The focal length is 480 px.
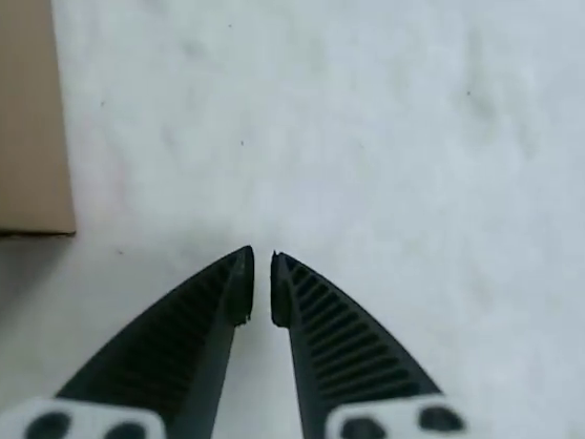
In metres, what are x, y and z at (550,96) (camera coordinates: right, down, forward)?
(0.089, -0.043, 0.168)

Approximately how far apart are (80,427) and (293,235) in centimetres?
9.6

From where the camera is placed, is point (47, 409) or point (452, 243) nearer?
point (47, 409)

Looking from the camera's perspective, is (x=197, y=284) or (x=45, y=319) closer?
(x=197, y=284)

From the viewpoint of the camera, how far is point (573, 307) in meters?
0.168

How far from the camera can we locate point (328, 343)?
0.328 ft

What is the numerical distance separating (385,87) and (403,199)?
38 mm

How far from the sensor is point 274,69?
0.159 metres

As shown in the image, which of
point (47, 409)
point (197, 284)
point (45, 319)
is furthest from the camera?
point (45, 319)

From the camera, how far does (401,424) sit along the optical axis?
0.078 m

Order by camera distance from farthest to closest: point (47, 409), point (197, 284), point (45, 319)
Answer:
point (45, 319) → point (197, 284) → point (47, 409)

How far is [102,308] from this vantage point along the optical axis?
0.153 m

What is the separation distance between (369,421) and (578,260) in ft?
0.414

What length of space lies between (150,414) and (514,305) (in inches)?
5.20

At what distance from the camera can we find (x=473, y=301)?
0.165 meters

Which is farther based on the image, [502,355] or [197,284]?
[502,355]

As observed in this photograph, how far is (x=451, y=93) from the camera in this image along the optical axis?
0.164 m

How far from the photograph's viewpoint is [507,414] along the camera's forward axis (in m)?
0.165

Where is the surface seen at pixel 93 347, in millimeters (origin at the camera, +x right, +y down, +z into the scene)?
(-64, 41, 152)

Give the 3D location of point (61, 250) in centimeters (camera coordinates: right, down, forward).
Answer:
(-7.5, 1.0, 15.2)

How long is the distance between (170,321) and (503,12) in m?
0.151

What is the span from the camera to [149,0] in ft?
0.518
